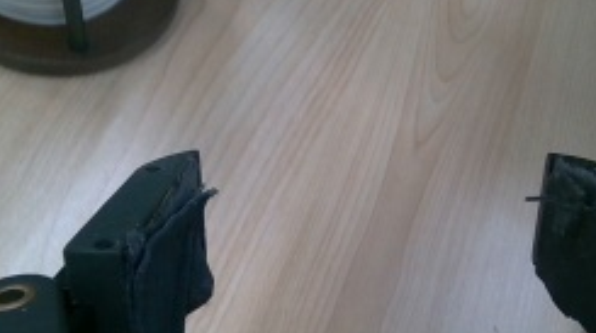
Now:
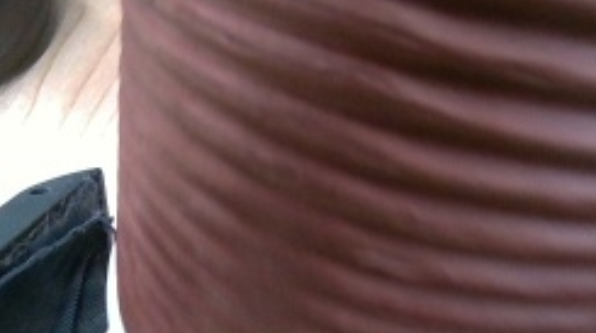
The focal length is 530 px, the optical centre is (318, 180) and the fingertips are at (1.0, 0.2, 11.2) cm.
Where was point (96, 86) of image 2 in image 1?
[208, 67]
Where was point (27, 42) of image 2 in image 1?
[161, 26]
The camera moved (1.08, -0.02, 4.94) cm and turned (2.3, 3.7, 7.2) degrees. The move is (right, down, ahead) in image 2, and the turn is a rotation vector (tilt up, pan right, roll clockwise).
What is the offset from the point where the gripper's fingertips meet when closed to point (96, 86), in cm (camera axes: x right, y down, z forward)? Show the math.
Match in image 1: (208, 67)
Lens distortion: small
Without the rotation = (208, 67) rotated by (-2.3, -3.7, -7.2) degrees = (161, 104)
Parallax in x = 161 − 96 = 65 px
Pixels from centre = 161 − 318 = -157 px
Depth = (focal length × move right − pixels from centre × move ahead) ÷ parallax = (530 × 1.08 − (-157) × 4.94) ÷ 65 = (572.4 − (-775.58)) ÷ 65 = 1347.98 ÷ 65 = 20.7 cm
Right of the camera = (x − centre x) × depth ÷ focal length = (96 − 318) × 20.7 ÷ 530 = -8.7 cm
Down from the camera = (y − centre y) × depth ÷ focal length = (86 − 180) × 20.7 ÷ 530 = -3.7 cm
Offset = (right, down, depth) − fingertips = (-8.7, -3.7, 20.7) − (1.0, 0.2, 11.2) = (-9.7, -3.9, 9.5) cm
Between the fingers? no
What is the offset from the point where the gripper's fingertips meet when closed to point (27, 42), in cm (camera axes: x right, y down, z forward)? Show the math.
Match in image 1: (161, 26)
Lens distortion: small
Without the rotation = (161, 26) rotated by (-2.3, -3.7, -7.2) degrees = (108, 69)
Parallax in x = 108 − 27 = 81 px
Pixels from centre = 108 − 318 = -210 px
Depth = (focal length × move right − pixels from centre × move ahead) ÷ parallax = (530 × 1.08 − (-210) × 4.94) ÷ 81 = (572.4 − (-1037.4)) ÷ 81 = 1609.8 ÷ 81 = 19.9 cm
Right of the camera = (x − centre x) × depth ÷ focal length = (27 − 318) × 19.9 ÷ 530 = -10.9 cm
Down from the camera = (y − centre y) × depth ÷ focal length = (42 − 180) × 19.9 ÷ 530 = -5.2 cm
Offset = (right, down, depth) − fingertips = (-10.9, -5.2, 19.9) − (1.0, 0.2, 11.2) = (-11.9, -5.4, 8.7) cm
Between the fingers? no
